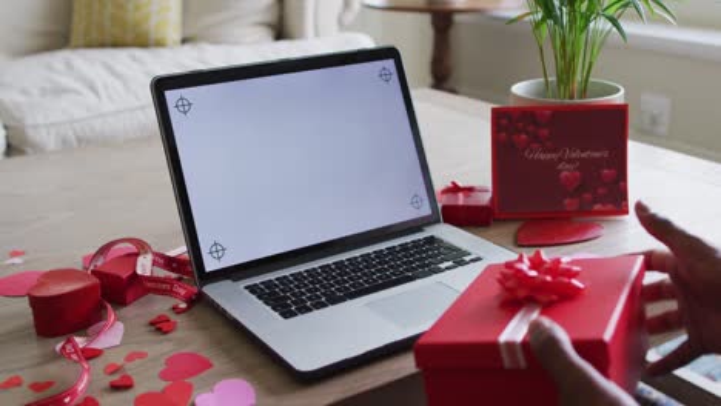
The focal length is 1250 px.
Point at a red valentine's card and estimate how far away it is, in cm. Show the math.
Location: (560, 160)
Opposite edges: (493, 165), (626, 156)
Apparent span = √((626 - 493)² + (165 - 156)²) = 133 px
Real span ≈ 17.0 cm
Distance from the camera = focal length × real span / apparent span = 1250 × 17.0 / 133 = 159.8 cm
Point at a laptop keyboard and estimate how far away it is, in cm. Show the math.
Location: (359, 277)
Opposite edges: (258, 299), (476, 256)
Apparent span = √((476 - 258)² + (299 - 256)²) = 222 px
Real span ≈ 25.2 cm
Distance from the camera = focal length × real span / apparent span = 1250 × 25.2 / 222 = 141.9 cm
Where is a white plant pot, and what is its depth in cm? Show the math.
Location: (539, 99)
Opposite edges: (510, 94), (624, 93)
Apparent span = √((624 - 510)² + (94 - 93)²) = 114 px
Real span ≈ 16.2 cm
Distance from the camera = focal length × real span / apparent span = 1250 × 16.2 / 114 = 177.6 cm
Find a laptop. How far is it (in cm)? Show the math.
Location: (315, 205)
Opposite edges: (216, 69), (410, 343)
Apparent span = √((410 - 216)² + (343 - 69)²) = 336 px
Real span ≈ 39.2 cm
Distance from the camera = focal length × real span / apparent span = 1250 × 39.2 / 336 = 145.8 cm
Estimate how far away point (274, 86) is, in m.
1.504
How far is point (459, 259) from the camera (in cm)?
145.6
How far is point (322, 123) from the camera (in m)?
1.525
